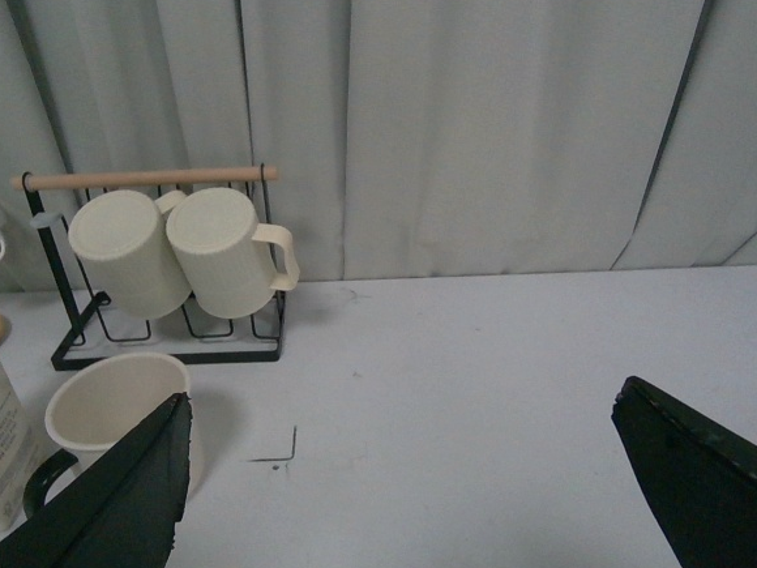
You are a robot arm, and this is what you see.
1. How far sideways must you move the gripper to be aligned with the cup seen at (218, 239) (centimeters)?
10.6 centimetres left
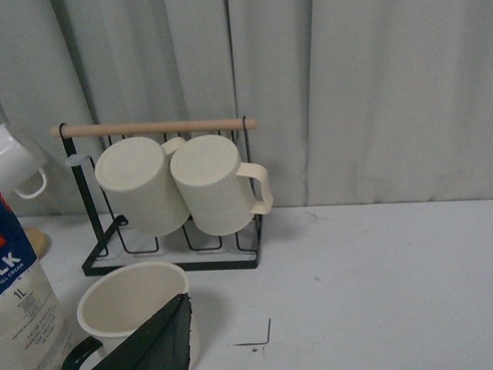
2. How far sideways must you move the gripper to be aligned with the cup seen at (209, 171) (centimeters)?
10.8 centimetres left
